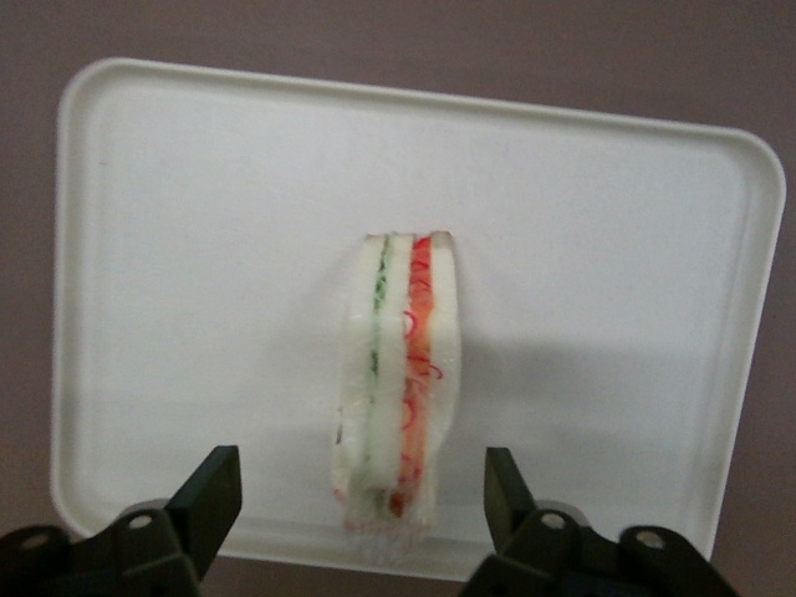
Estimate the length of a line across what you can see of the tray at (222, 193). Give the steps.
Real size ~ 39.0 cm
Edge pixels: (56, 293), (747, 371)
Size in pixels = sqrt((747 - 56)**2 + (371 - 293)**2) = 695 px
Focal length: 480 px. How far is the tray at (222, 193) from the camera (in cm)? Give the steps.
Depth = focal length * real size / size in pixels = 480 * 39.0 / 695 = 26.9 cm
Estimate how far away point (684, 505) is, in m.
0.281
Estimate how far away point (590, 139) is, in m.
0.257
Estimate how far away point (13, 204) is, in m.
0.264
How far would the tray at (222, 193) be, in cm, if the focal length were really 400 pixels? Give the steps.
Depth = focal length * real size / size in pixels = 400 * 39.0 / 695 = 22.4 cm
